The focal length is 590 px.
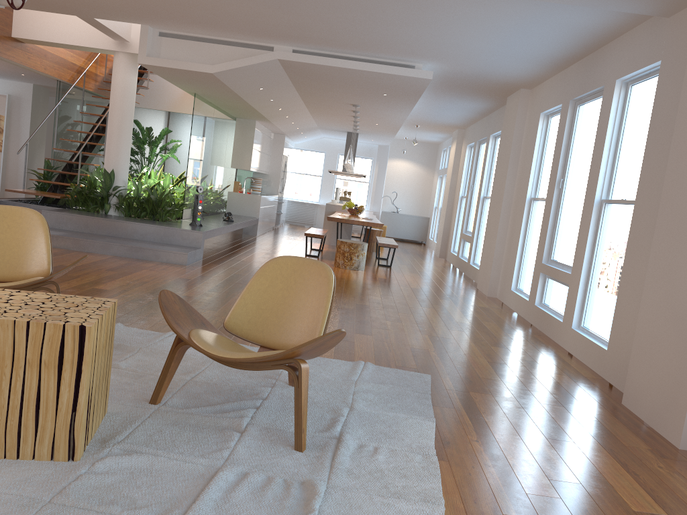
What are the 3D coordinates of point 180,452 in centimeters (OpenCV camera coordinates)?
(-65, 78, 237)

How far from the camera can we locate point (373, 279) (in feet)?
26.4

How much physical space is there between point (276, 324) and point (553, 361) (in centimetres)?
270

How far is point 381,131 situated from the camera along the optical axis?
1298 centimetres

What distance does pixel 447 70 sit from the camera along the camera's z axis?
23.2 feet

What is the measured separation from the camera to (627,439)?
10.5 ft

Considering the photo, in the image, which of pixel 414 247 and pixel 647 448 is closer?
pixel 647 448

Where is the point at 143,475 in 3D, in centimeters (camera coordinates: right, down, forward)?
(-73, 79, 216)

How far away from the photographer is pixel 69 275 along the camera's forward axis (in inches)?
220

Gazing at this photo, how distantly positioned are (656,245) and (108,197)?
6.91 m

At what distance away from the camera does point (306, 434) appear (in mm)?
2560

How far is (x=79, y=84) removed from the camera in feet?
32.9

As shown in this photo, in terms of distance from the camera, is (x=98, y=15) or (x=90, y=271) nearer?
(x=90, y=271)

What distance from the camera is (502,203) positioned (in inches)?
305

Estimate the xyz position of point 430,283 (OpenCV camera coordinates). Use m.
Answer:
(1.23, 0.36, 8.40)

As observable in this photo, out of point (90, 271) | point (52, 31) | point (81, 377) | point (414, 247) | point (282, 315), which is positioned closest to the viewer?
point (81, 377)

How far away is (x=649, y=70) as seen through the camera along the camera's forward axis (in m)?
4.48

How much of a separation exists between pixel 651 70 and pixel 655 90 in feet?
1.14

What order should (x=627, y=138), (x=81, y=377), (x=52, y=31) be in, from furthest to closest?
(x=52, y=31) > (x=627, y=138) > (x=81, y=377)

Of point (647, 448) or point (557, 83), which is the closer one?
point (647, 448)

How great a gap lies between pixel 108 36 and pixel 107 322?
678 cm

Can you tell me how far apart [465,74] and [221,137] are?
514 cm

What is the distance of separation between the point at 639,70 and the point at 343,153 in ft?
41.1
